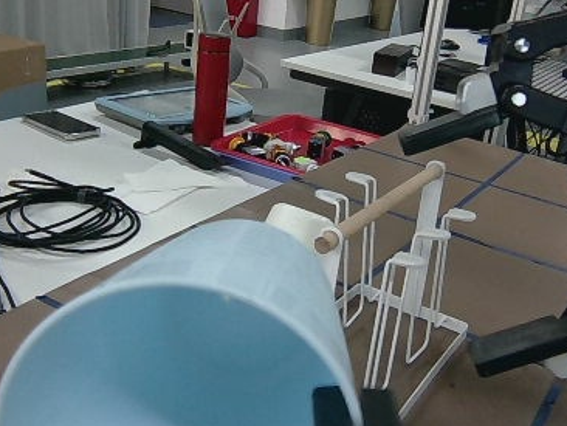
the spot at pixel 381,106 depth estimate ... 215.1 centimeters
viewer distance to the spot at pixel 498,79 ... 24.4 centimeters
the spot at pixel 324,335 depth (from camera) ... 15.3 centimeters
measured depth of the spot at pixel 120,99 ... 156.8 centimeters
front-most of the spot at pixel 223,268, the spot at pixel 324,223 ... the spot at pixel 223,268
